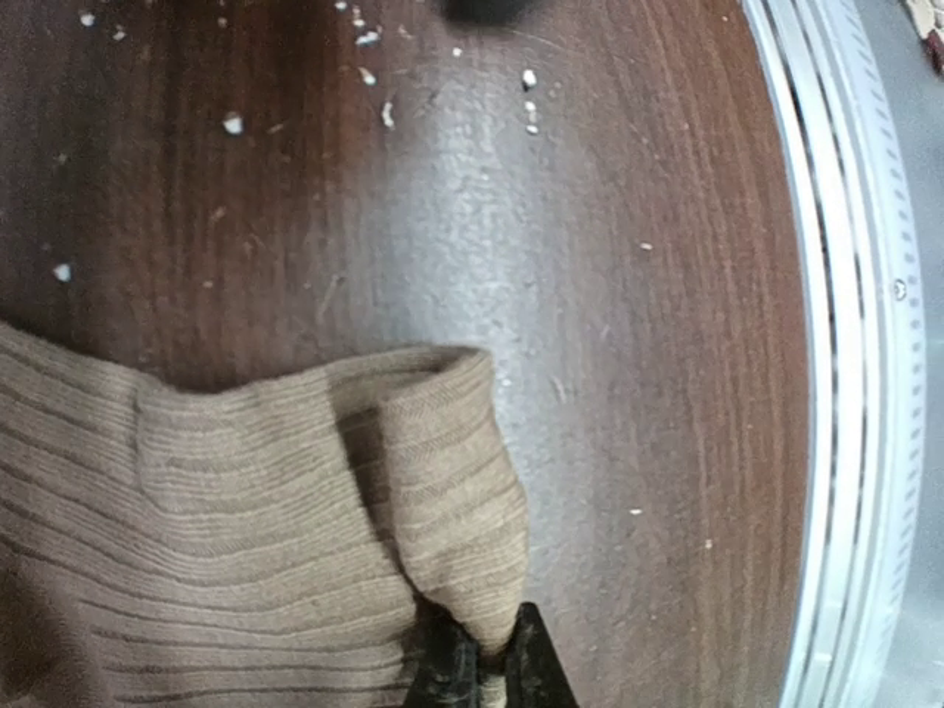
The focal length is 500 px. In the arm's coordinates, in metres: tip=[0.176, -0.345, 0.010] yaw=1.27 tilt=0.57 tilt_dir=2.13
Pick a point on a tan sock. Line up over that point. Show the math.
Tan sock: pixel (224, 549)
Where the gripper would land: (490, 626)
Error right in the picture ~ -0.049 m
Error up in the picture ~ 0.023 m
Picture right, in the arm's axes = (cos(yaw), sin(yaw)) = (cos(1.27), sin(1.27)) = (0.296, 0.955)
Picture up, in the arm's axes = (-sin(yaw), cos(yaw)) = (-0.955, 0.296)
Move = error right * picture right + error up * picture up = -0.049 * (0.296, 0.955) + 0.023 * (-0.955, 0.296) = (-0.036, -0.040) m
New position = tip + move = (0.176, -0.345) + (-0.036, -0.040) = (0.140, -0.385) m
Distance to move = sqrt((-0.036)**2 + (-0.040)**2) = 0.054 m
Lined up to begin with (within 0.02 m)? 0.054 >= 0.02, so no
